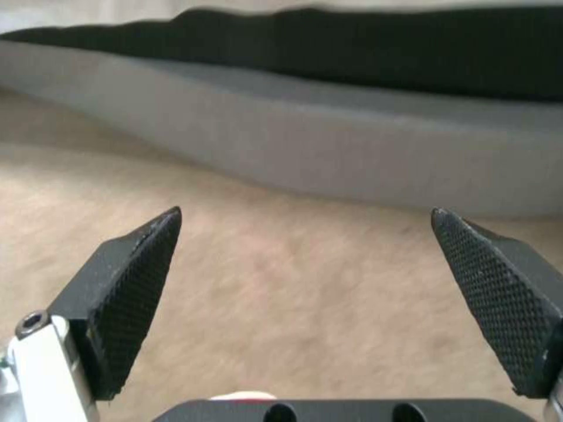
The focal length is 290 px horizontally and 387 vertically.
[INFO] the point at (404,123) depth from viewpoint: 44 cm
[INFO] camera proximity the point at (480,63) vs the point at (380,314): The point at (480,63)
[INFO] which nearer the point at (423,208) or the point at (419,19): The point at (419,19)
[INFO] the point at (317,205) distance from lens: 55 cm
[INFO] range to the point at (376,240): 51 cm
